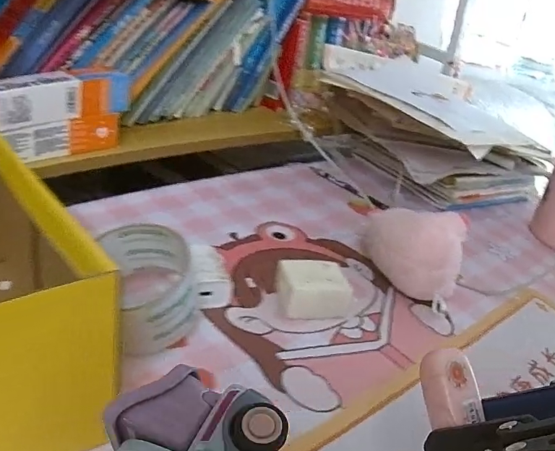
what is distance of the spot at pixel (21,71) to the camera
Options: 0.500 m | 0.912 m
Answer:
0.500 m
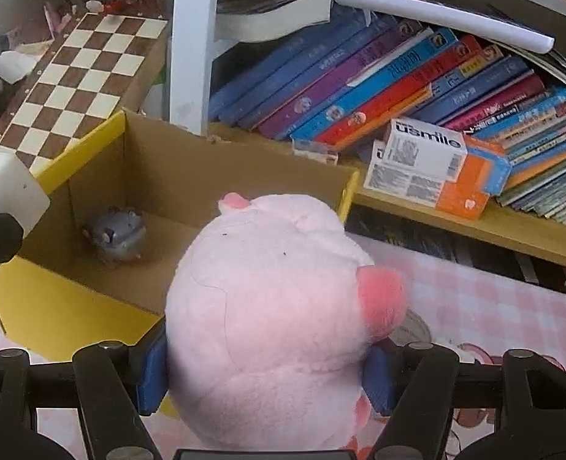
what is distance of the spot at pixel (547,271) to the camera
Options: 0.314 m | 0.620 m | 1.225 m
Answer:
0.620 m
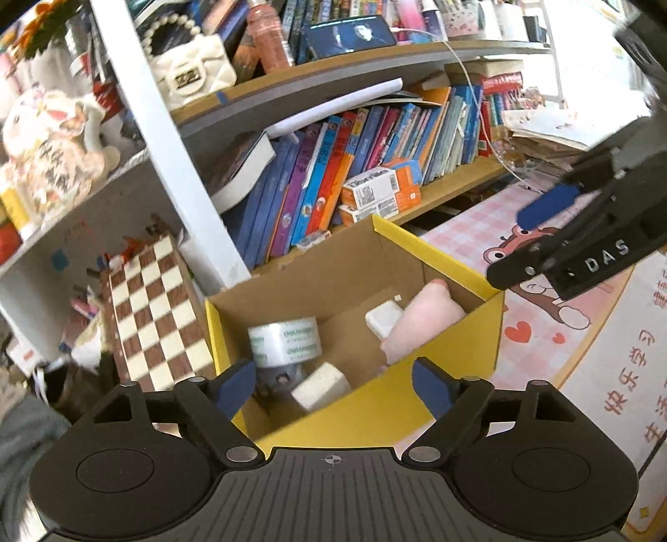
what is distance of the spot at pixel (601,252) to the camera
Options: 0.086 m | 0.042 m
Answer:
0.086 m
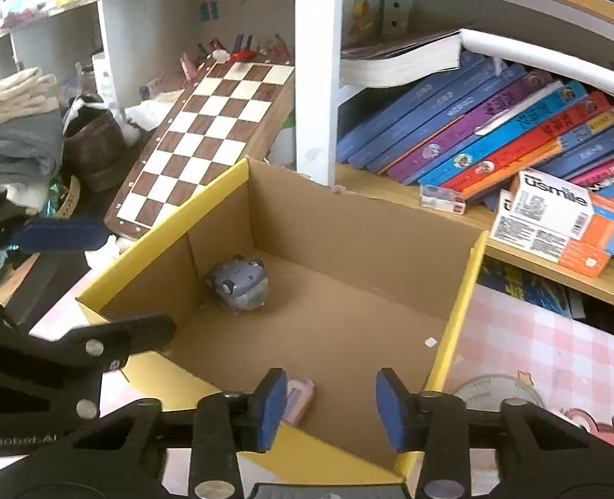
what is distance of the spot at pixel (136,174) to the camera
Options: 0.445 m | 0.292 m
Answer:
0.445 m
